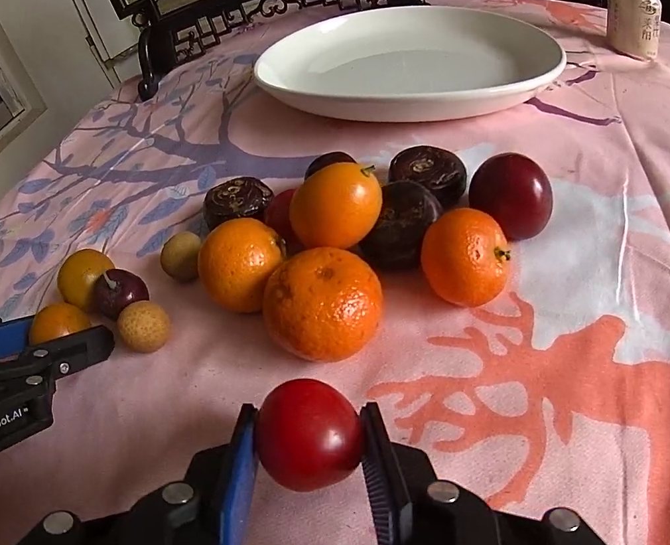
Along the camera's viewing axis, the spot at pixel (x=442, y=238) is 148 millimeters out.
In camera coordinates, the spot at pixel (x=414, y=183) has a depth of 178 millimeters.
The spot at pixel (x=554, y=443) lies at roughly 115 millimeters from the camera.
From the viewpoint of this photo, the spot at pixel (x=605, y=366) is 129 millimeters away.
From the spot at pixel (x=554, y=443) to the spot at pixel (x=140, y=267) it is 226 millimeters.
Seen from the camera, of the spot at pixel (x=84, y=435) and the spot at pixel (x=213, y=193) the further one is the spot at pixel (x=213, y=193).
